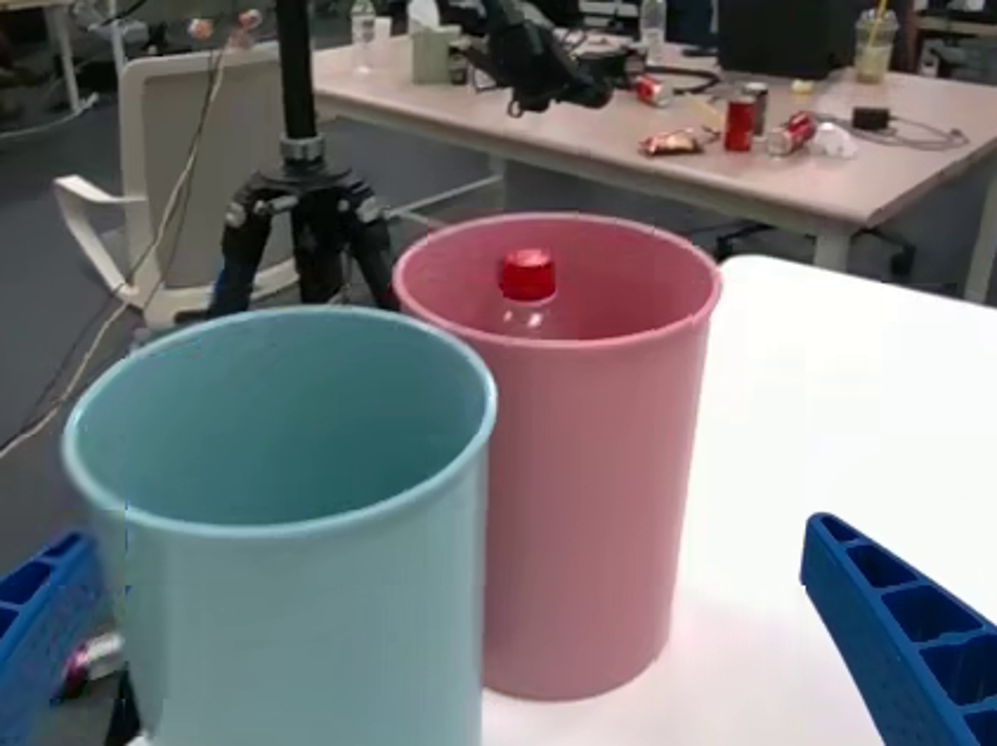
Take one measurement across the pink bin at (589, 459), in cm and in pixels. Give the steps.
Physical size ~ 25.9 cm
Edge pixels: (543, 216), (645, 667)
Size in the image = sqrt((645 - 543)**2 + (667 - 216)**2) = 462 px
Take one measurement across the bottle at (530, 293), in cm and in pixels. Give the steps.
Physical size ~ 2.9 cm
Edge pixels: (502, 293), (554, 293)
Size in the image = 554 - 502 = 52 px
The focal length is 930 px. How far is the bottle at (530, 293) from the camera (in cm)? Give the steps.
Depth = focal length * physical size / size in the image = 930 * 2.9 / 52 = 51.9 cm
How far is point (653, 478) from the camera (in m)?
0.45
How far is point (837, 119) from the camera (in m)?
1.95
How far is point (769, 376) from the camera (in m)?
0.81
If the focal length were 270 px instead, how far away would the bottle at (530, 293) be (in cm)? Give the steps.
Depth = focal length * physical size / size in the image = 270 * 2.9 / 52 = 15.1 cm
